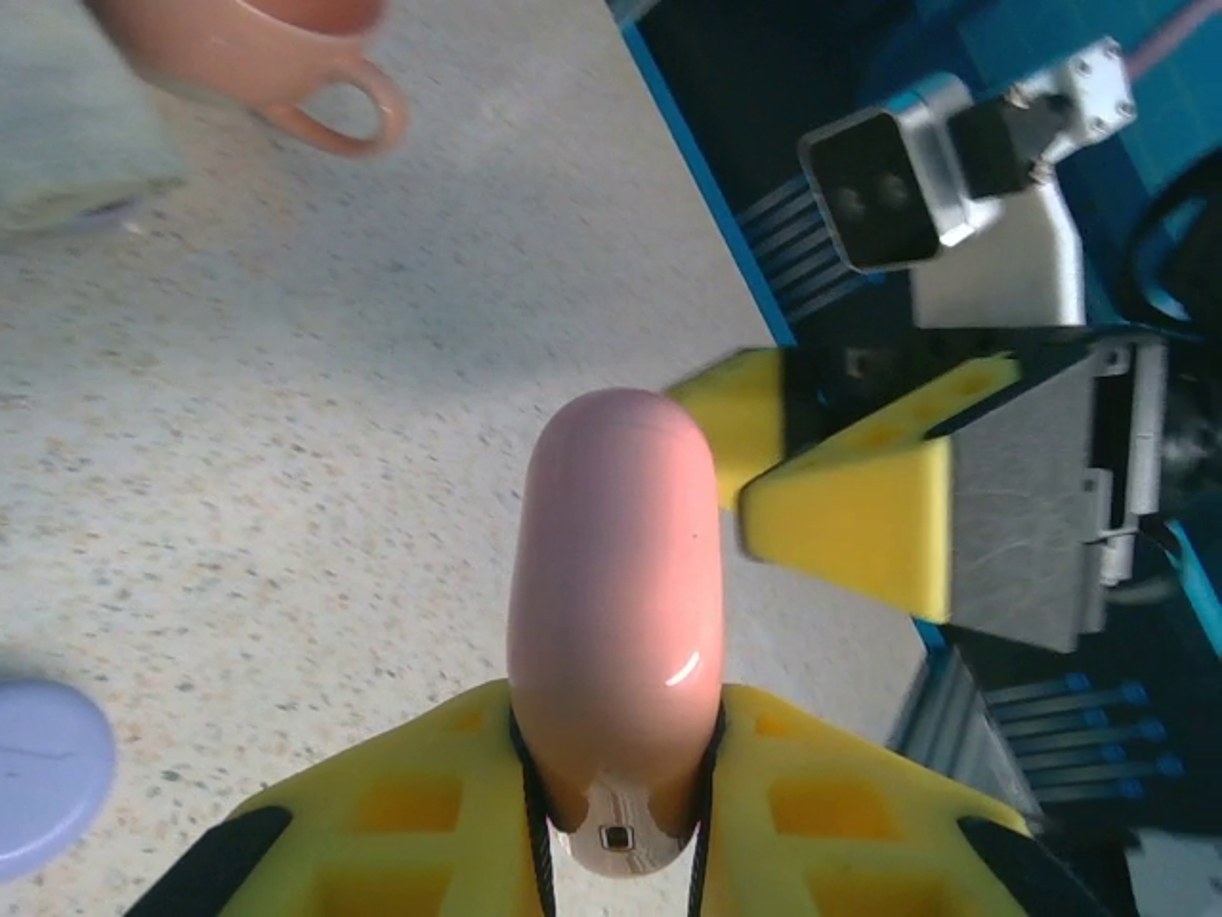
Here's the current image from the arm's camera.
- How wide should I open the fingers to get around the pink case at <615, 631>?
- In reality, the pink case at <615, 631> is 2 centimeters wide.
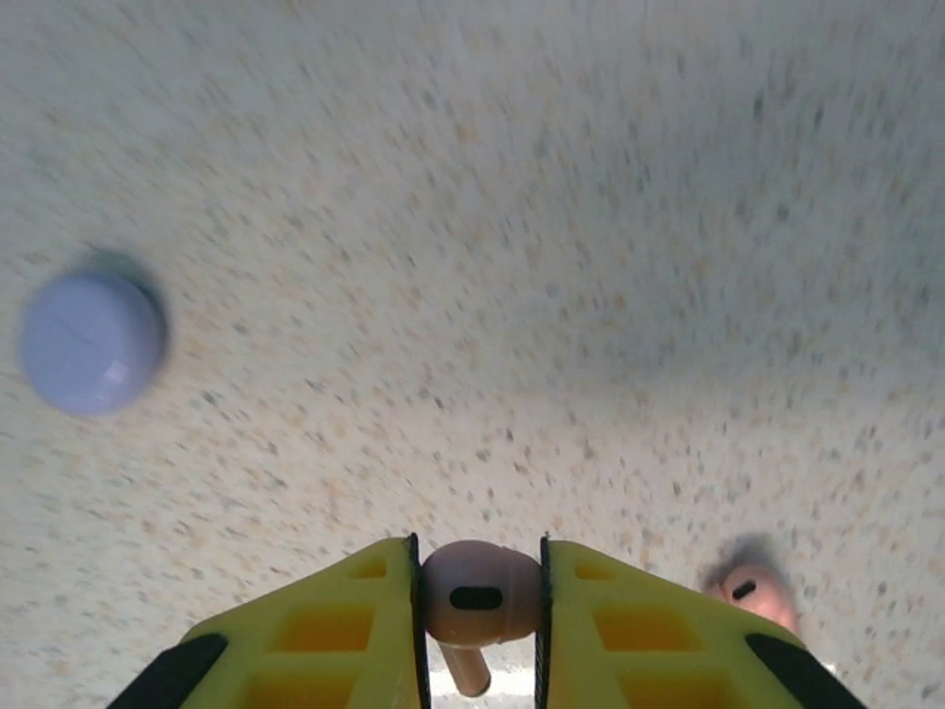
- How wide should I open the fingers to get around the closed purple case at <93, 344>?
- In reality, the closed purple case at <93, 344> is 5 centimeters wide.
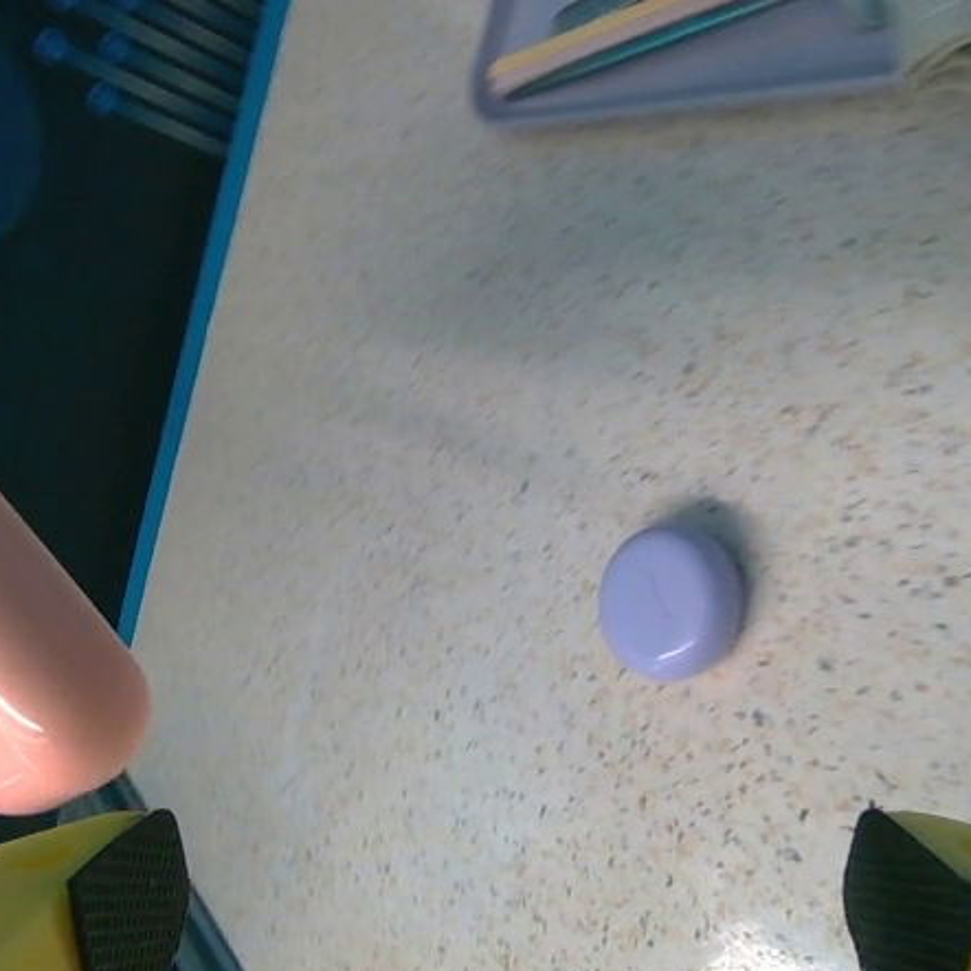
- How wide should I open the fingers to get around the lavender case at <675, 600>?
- In reality, the lavender case at <675, 600> is 5 centimeters wide.
